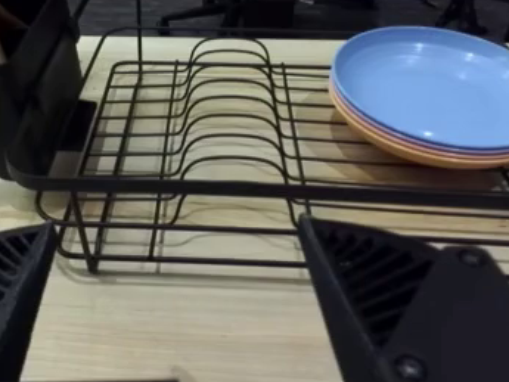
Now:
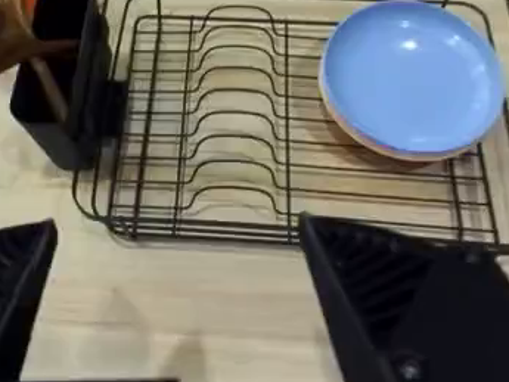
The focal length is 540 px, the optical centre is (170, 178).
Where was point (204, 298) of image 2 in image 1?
[197, 347]
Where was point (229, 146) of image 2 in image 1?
[224, 171]
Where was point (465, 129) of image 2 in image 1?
out of view
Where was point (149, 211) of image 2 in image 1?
[118, 239]
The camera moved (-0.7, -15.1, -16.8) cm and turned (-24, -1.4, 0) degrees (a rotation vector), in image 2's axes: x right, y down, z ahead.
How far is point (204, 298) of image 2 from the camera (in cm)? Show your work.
Same point in image 1: (197, 347)
Lens distortion: small
Corrected for the turn = (197, 347) rotated by (24, 1.4, 0) degrees = (209, 115)
Parallax in y = 115 - 298 = -183 px
Pixels from centre = 115 - 178 = -63 px
Depth = (focal length * move down - pixels from centre * move ahead) / parallax = (540 * (-15.1) - (-63) * (-16.8)) / (-183) = (-8154 - 1058.4) / (-183) = -9212.4 / (-183) = 50.3 cm
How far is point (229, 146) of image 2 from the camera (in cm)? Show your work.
Same point in image 1: (224, 171)
Lens distortion: small
Corrected for the turn = (224, 171) rotated by (24, 1.4, 0) degrees = (244, -71)
Parallax in y = -71 - 146 = -217 px
Pixels from centre = -71 - 178 = -249 px
Depth = (focal length * move down - pixels from centre * move ahead) / parallax = (540 * (-15.1) - (-249) * (-16.8)) / (-217) = (-8154 - 4183.2) / (-217) = -12337.2 / (-217) = 56.9 cm
